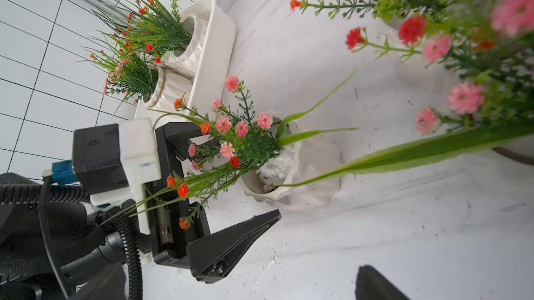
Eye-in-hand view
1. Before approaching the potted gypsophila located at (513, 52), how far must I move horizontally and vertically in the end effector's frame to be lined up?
right: 94 millimeters; up: 77 millimeters
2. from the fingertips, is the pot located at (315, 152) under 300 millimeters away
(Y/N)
Y
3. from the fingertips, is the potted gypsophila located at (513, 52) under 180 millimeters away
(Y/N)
Y
